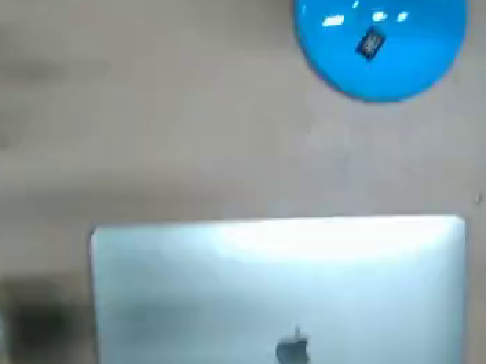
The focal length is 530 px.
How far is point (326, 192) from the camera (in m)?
0.43
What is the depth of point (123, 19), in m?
0.39
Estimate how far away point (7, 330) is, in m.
0.40
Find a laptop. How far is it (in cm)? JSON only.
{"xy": [256, 339], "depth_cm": 43.8}
